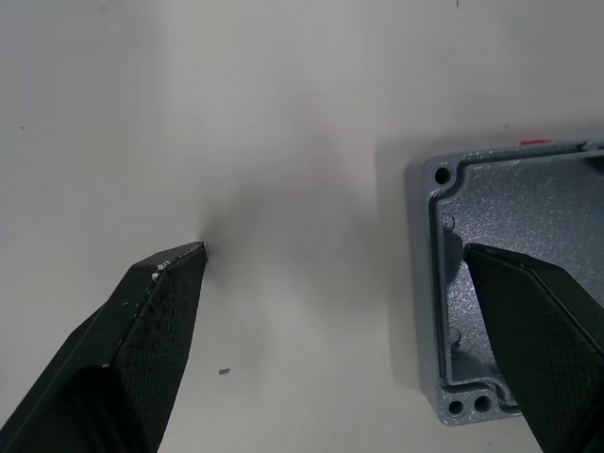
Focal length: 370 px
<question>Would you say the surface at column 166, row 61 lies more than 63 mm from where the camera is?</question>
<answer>Yes.</answer>
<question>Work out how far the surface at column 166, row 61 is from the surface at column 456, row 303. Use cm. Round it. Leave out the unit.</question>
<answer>11</answer>
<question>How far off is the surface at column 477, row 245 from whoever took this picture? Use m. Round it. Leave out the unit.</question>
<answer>0.09</answer>
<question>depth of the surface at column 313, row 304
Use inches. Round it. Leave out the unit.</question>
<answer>5</answer>
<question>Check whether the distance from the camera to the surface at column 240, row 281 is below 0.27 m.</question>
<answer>Yes.</answer>
